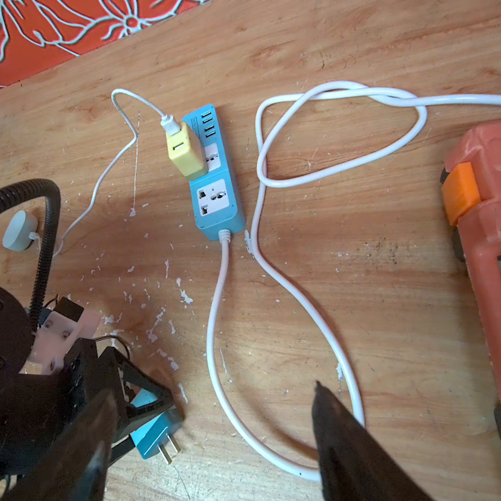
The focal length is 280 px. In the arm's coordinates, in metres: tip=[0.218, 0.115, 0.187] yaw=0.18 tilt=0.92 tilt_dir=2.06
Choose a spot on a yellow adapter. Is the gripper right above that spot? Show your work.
Yellow adapter: at (183, 143)
Going straight down, the gripper lands at: (292, 383)
Error right in the image ≈ -0.077 m
Error up in the image ≈ 0.208 m
Image right, in the arm's axes = (cos(yaw), sin(yaw)) = (cos(0.18), sin(0.18)) = (0.984, 0.179)
Image up, in the arm's axes = (-sin(yaw), cos(yaw)) = (-0.179, 0.984)
Move = error right × image right + error up × image up = -0.077 × (0.984, 0.179) + 0.208 × (-0.179, 0.984) = (-0.113, 0.191) m
Goal = tip + move = (0.218, 0.115) + (-0.113, 0.191) = (0.105, 0.306) m
Distance to move = √((-0.113)² + 0.191²) = 0.222 m
Lined up (within 0.02 m)? 0.222 ≥ 0.02, so no
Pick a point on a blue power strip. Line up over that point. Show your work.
Blue power strip: at (214, 188)
Going straight down, the gripper lands at: (292, 383)
Error right in the image ≈ -0.063 m
Error up in the image ≈ 0.181 m
Image right, in the arm's axes = (cos(yaw), sin(yaw)) = (cos(0.18), sin(0.18)) = (0.984, 0.179)
Image up, in the arm's axes = (-sin(yaw), cos(yaw)) = (-0.179, 0.984)
Move = error right × image right + error up × image up = -0.063 × (0.984, 0.179) + 0.181 × (-0.179, 0.984) = (-0.094, 0.167) m
Goal = tip + move = (0.218, 0.115) + (-0.094, 0.167) = (0.124, 0.282) m
Distance to move = √((-0.094)² + 0.167²) = 0.192 m
Lined up to begin with (within 0.02 m)? 0.192 ≥ 0.02, so no
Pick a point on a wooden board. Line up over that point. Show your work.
Wooden board: at (356, 232)
Going straight down, the gripper lands at: (292, 383)
Error right in the image ≈ 0.072 m
Error up in the image ≈ 0.124 m
Image right, in the arm's axes = (cos(yaw), sin(yaw)) = (cos(0.18), sin(0.18)) = (0.984, 0.179)
Image up, in the arm's axes = (-sin(yaw), cos(yaw)) = (-0.179, 0.984)
Move = error right × image right + error up × image up = 0.072 × (0.984, 0.179) + 0.124 × (-0.179, 0.984) = (0.049, 0.135) m
Goal = tip + move = (0.218, 0.115) + (0.049, 0.135) = (0.267, 0.250) m
Distance to move = √(0.049² + 0.135²) = 0.144 m
Lined up to begin with (within 0.02 m)? 0.144 ≥ 0.02, so no
